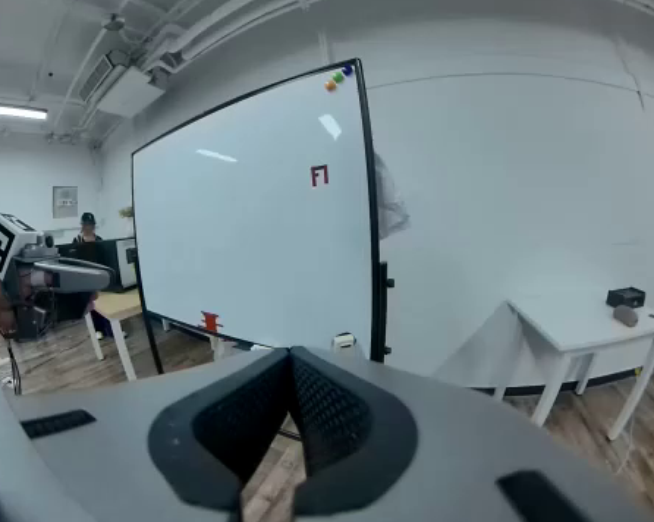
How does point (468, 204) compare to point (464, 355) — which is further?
point (464, 355)

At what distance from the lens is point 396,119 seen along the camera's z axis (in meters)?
1.29

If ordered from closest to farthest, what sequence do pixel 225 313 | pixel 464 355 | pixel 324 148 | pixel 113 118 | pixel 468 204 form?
pixel 324 148 → pixel 225 313 → pixel 468 204 → pixel 464 355 → pixel 113 118

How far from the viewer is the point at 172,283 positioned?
876 millimetres

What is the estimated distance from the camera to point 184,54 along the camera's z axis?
1178 mm

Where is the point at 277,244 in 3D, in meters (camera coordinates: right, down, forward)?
(-0.152, -0.052, 0.676)

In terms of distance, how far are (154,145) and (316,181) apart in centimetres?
86.9

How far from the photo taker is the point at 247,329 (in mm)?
777

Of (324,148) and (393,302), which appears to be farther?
(393,302)

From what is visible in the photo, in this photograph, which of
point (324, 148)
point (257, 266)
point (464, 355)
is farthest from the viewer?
point (464, 355)

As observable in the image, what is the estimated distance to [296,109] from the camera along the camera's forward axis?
57.5 cm

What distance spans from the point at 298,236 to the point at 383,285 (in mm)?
278

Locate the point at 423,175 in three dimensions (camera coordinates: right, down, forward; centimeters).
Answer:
(62.4, -53.1, 132.7)

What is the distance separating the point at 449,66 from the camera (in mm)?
1092

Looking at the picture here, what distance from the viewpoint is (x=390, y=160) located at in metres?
1.36

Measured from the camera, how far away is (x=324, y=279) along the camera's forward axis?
0.65 m

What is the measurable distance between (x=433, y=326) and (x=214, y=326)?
53.67 inches

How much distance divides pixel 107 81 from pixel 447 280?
367.1cm

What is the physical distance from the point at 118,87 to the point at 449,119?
313.1 cm

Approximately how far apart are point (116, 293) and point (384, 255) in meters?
2.28

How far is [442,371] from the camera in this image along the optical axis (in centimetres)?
150.6

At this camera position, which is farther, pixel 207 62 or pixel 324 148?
pixel 207 62

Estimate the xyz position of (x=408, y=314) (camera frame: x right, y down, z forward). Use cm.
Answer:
(56.1, 36.7, 150.5)
